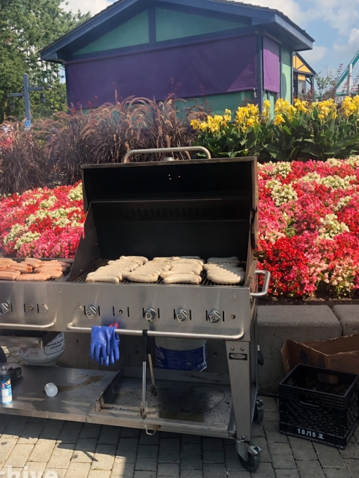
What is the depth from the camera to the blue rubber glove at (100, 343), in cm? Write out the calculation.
Opposite edges: (100, 326), (99, 365)
Physical size across the line of sight ≈ 24.1 cm
Size in the image = √((100 - 99)² + (365 - 326)²) = 39 px
Focal length ≈ 520 px
Distance from the camera = focal length × physical size / size in the image = 520 × 24.1 / 39 = 321.3 cm
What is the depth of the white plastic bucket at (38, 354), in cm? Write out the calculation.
Opposite edges: (19, 360), (65, 343)
Physical size across the line of sight ≈ 41.1 cm
Size in the image = √((65 - 19)² + (360 - 343)²) = 49 px
Distance from the camera = focal length × physical size / size in the image = 520 × 41.1 / 49 = 436.2 cm
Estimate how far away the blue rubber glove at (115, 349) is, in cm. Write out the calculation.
Opposite edges: (113, 330), (113, 364)
Physical size across the line of sight ≈ 20.8 cm
Size in the image = 364 - 330 = 34 px
Distance from the camera = focal length × physical size / size in the image = 520 × 20.8 / 34 = 318.1 cm
